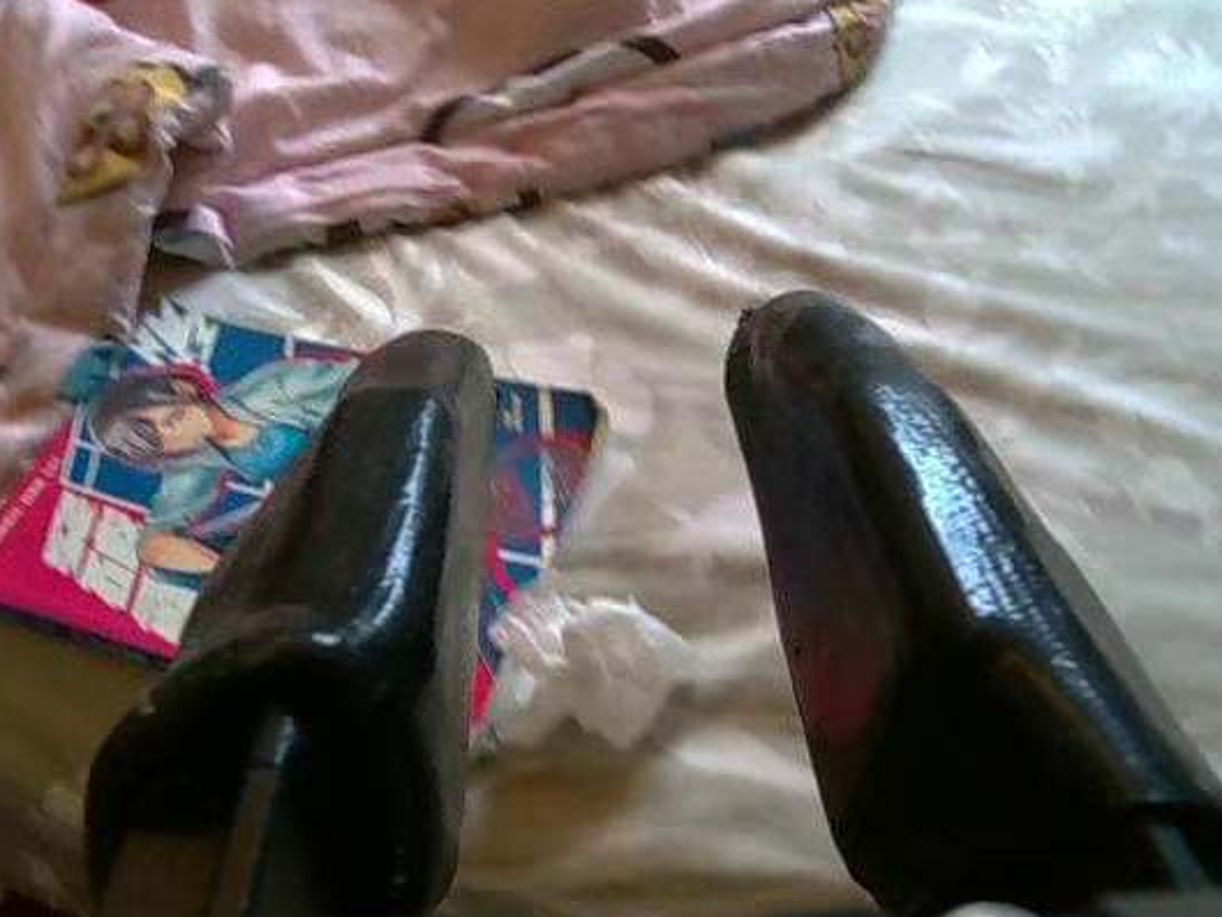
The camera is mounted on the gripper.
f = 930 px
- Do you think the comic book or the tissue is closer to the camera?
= tissue
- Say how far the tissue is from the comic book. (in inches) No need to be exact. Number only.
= 6
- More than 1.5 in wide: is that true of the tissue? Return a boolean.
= True
